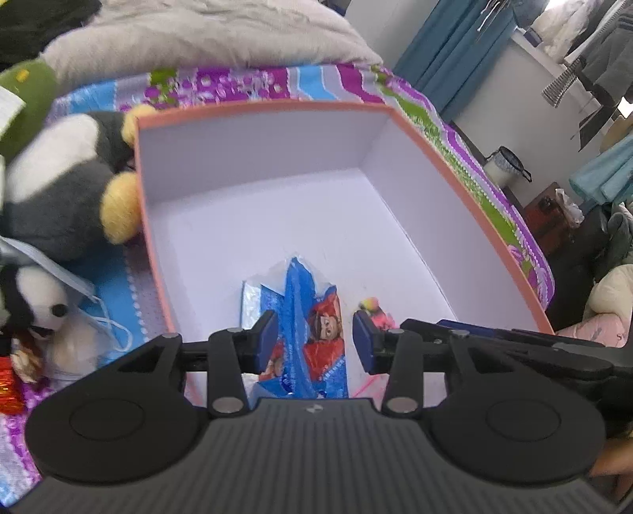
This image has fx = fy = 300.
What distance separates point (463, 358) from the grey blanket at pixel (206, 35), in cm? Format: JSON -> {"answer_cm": 54.2}
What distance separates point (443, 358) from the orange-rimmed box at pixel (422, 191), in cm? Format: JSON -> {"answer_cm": 29.0}
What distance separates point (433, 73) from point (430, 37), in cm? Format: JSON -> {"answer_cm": 29.5}
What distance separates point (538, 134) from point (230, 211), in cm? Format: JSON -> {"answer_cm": 211.9}
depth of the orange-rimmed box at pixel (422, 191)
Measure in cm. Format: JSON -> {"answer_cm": 34.5}
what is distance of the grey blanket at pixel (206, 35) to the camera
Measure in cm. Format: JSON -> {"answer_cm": 37.6}
